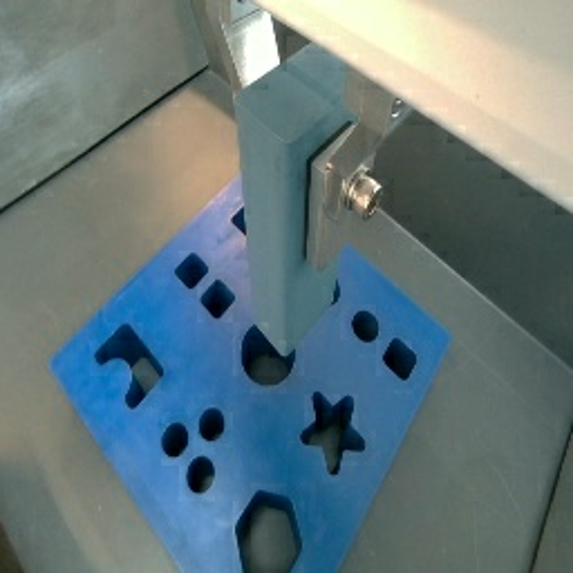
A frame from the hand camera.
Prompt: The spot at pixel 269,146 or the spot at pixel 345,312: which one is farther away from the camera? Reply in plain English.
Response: For the spot at pixel 269,146 versus the spot at pixel 345,312, the deeper object is the spot at pixel 345,312.

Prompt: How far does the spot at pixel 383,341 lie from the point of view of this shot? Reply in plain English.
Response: Seen from the camera, the spot at pixel 383,341 lies at a depth of 28.5 centimeters.

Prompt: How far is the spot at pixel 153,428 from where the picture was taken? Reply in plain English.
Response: The estimated depth of the spot at pixel 153,428 from the camera is 24.9 centimeters.

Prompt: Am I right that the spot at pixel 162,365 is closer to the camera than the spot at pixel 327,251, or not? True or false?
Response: false

